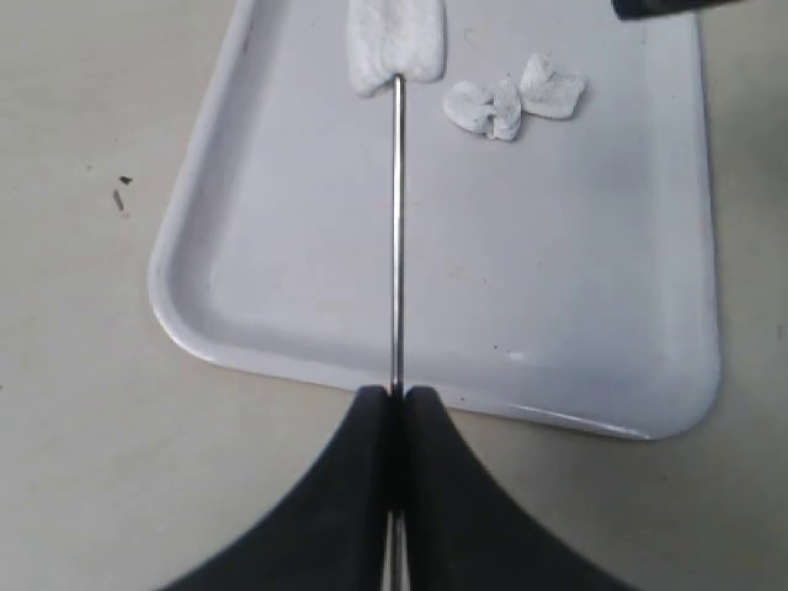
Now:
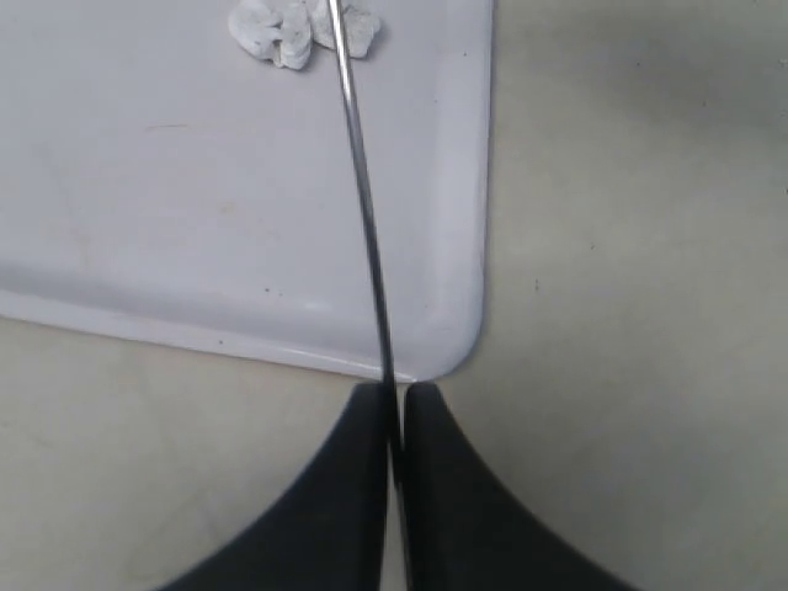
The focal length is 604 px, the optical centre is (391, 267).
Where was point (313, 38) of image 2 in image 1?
[522, 109]
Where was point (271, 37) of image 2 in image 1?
[485, 114]
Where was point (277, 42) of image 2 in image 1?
[491, 117]
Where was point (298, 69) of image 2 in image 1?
[510, 139]
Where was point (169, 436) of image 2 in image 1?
hidden
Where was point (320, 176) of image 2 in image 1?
[537, 236]
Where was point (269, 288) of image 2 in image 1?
[498, 345]
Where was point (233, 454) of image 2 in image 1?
hidden
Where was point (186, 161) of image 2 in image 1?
[419, 234]
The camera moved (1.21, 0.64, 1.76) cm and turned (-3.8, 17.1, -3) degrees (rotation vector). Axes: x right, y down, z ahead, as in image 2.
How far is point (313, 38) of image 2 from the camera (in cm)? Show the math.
Match in image 1: (522, 109)
Lens distortion: small
Corrected for the turn = (522, 109) rotated by (3.8, -17.1, 3) degrees = (349, 71)
Parallax in x = 349 - 313 = 36 px
Pixels from centre = 349 - 391 = -42 px
Depth = (focal length × move right - pixels from centre × move ahead) / parallax = (604 × 1.21 - (-42) × 1.76) / 36 = (730.84 - (-73.92)) / 36 = 804.76 / 36 = 22.4 cm
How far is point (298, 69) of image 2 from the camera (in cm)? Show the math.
Match in image 1: (510, 139)
Lens distortion: small
Corrected for the turn = (510, 139) rotated by (3.8, -17.1, 3) degrees = (336, 100)
Parallax in x = 336 - 298 = 38 px
Pixels from centre = 336 - 391 = -55 px
Depth = (focal length × move right - pixels from centre × move ahead) / parallax = (604 × 1.21 - (-55) × 1.76) / 38 = (730.84 - (-96.8)) / 38 = 827.64 / 38 = 21.8 cm
